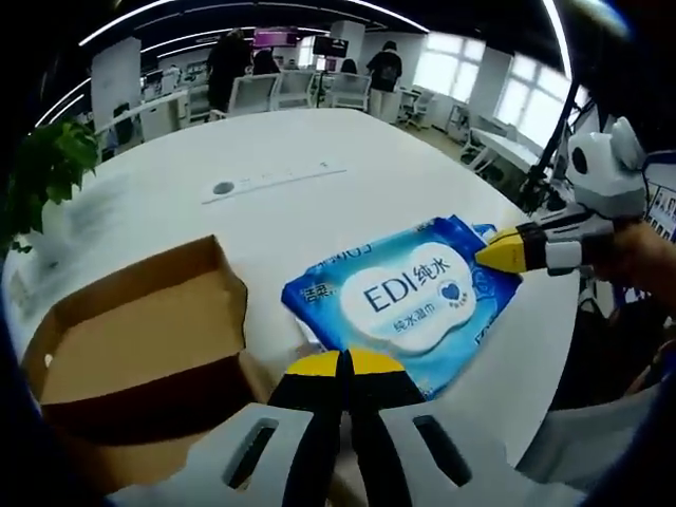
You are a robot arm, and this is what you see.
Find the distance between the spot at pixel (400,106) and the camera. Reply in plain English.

Its depth is about 360.2 centimeters.

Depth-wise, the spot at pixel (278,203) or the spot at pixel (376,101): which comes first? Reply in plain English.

The spot at pixel (278,203) is nearer the lens.

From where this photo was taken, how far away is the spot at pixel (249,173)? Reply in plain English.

About 39.1 centimeters from the camera.

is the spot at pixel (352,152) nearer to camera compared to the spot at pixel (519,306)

no

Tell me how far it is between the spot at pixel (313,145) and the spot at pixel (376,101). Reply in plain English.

Straight line: 314.4 centimeters.

